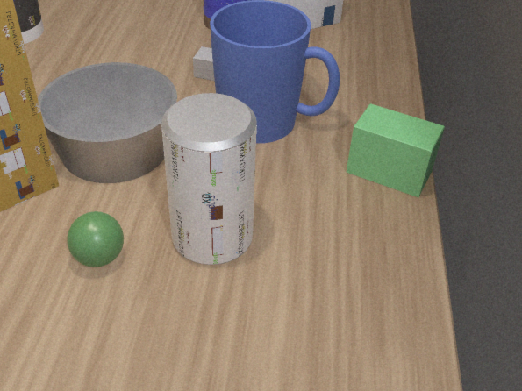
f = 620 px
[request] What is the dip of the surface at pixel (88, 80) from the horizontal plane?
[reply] 80°
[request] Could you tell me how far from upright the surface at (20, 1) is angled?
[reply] 0°
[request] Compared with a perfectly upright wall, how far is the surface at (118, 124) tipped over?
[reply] 90°
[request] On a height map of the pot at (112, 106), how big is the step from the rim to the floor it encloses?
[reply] 0.052 meters
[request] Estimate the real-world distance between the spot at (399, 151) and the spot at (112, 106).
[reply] 0.284 meters
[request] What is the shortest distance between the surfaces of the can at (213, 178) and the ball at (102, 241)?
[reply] 0.037 meters
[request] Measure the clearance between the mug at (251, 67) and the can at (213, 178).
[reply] 0.090 meters
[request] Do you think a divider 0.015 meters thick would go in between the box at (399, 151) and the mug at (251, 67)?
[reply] yes
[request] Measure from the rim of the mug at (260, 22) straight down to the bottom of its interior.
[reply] 0.102 meters
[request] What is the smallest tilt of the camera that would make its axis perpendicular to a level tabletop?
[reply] 47°
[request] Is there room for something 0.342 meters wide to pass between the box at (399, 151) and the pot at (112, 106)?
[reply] no
